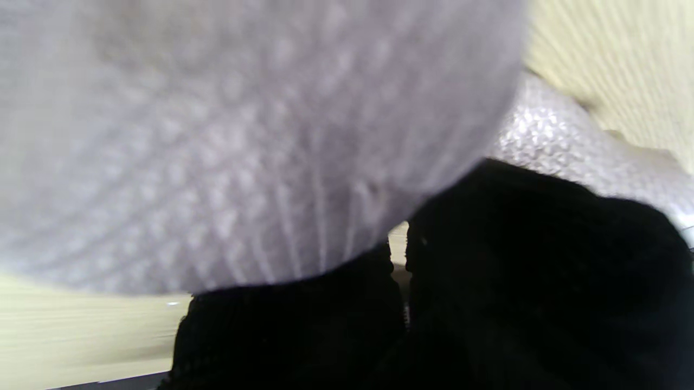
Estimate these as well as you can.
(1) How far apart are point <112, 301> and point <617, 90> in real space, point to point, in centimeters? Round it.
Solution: 26 cm
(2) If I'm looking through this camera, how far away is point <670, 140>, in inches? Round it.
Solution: 6 in
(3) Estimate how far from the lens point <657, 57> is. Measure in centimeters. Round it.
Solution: 10 cm
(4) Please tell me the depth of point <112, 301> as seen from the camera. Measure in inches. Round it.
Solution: 7 in
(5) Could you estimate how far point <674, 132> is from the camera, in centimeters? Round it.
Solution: 15 cm
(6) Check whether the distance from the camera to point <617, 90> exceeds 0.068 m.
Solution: yes
